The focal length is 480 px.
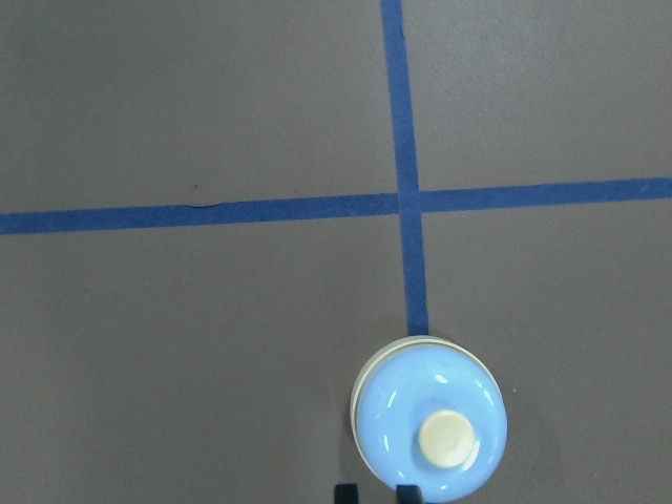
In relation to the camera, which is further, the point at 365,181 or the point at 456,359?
the point at 365,181

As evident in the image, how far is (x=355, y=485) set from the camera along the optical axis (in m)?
0.21

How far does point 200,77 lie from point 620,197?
0.20 metres

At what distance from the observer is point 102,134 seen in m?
0.22

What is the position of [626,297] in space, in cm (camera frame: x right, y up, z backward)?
(13.0, -2.1, -21.7)

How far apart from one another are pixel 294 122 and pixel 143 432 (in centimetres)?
15.5

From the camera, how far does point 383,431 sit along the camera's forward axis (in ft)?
0.59

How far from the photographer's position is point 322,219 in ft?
0.72

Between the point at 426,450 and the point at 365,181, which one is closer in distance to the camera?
the point at 426,450

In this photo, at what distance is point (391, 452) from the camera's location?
17.8 centimetres

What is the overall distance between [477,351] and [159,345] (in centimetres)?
14.2

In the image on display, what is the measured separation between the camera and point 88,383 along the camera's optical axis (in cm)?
21.5

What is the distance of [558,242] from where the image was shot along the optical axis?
0.22 metres

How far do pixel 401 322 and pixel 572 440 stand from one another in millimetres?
90

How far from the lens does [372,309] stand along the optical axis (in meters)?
0.22

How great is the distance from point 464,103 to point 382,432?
0.490ft

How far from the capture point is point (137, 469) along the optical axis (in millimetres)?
212

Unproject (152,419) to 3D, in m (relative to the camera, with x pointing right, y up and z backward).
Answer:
(-0.081, -0.075, -0.214)

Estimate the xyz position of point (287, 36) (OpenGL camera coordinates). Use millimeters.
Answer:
(-23, 101, -228)

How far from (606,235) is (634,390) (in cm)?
6.9

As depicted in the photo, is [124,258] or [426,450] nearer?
[426,450]
